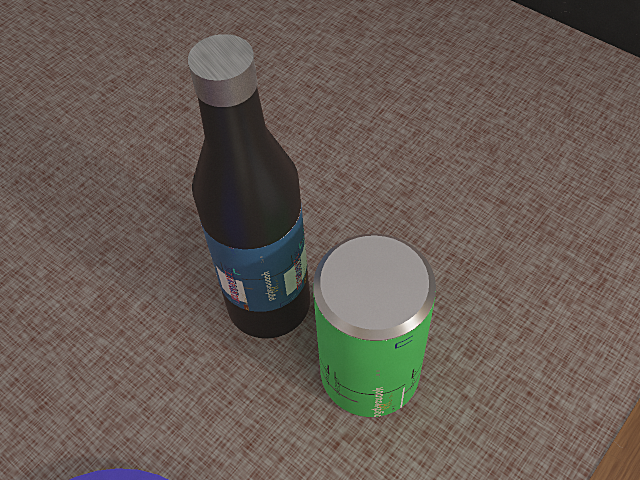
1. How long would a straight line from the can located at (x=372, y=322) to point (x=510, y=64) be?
36.2cm
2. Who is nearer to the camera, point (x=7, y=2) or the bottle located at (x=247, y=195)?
the bottle located at (x=247, y=195)
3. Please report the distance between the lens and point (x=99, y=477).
44.9cm
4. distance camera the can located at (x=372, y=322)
38.1cm
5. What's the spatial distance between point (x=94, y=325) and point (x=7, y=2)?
38.2cm
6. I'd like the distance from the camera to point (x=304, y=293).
49.7cm
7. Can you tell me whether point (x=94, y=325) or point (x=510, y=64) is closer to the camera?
point (x=94, y=325)
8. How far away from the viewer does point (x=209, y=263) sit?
54.9cm
